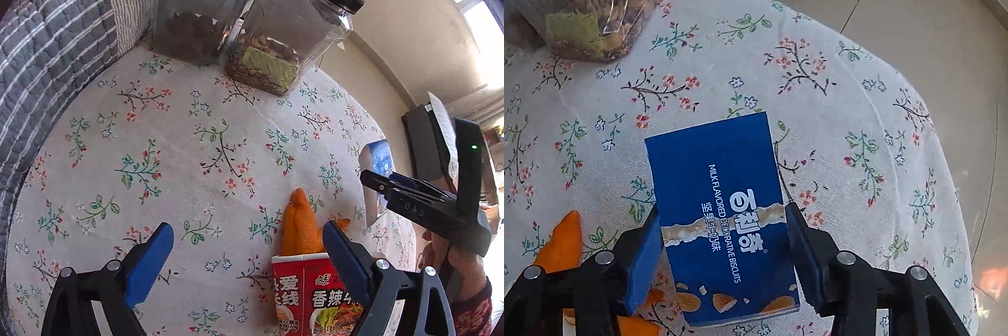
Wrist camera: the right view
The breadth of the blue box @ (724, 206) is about 5.1cm.
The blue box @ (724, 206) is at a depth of 10.2cm.
